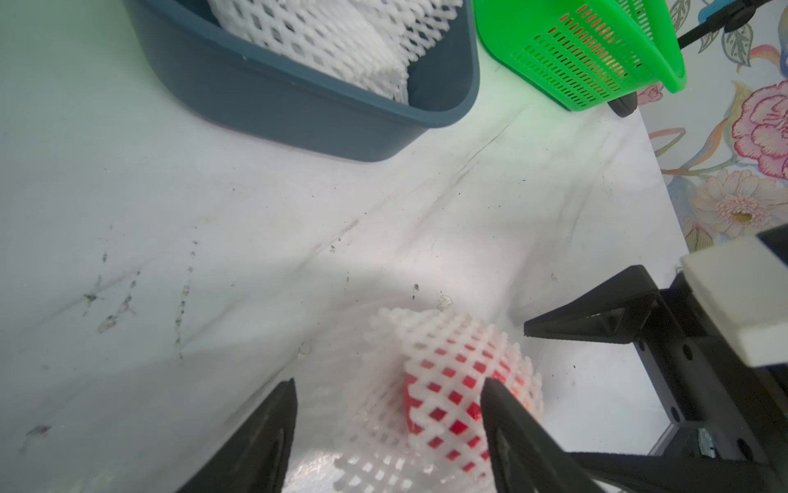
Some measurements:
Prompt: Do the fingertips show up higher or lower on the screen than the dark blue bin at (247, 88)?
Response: The fingertips are lower in the photo.

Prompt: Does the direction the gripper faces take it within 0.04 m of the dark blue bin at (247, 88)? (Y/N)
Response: N.

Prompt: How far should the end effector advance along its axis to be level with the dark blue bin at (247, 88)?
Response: Looks like 5.3 cm.

